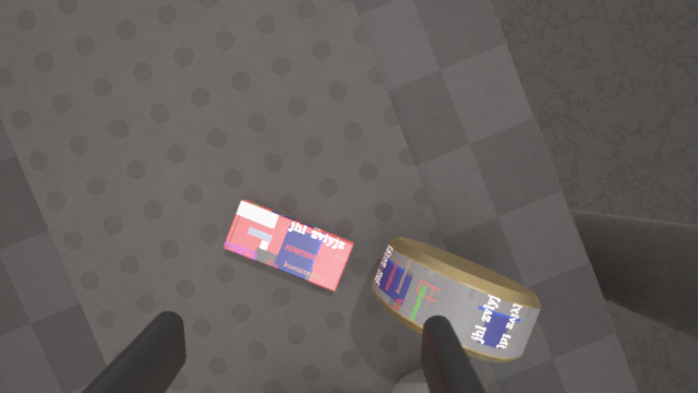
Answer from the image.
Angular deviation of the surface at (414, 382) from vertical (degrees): 3 deg
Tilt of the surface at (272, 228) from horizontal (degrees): 0 deg
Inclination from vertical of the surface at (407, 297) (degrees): 43 deg
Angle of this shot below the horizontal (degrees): 87 deg
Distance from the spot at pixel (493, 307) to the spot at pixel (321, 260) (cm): 11 centimeters
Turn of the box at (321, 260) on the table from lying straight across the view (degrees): 22 deg
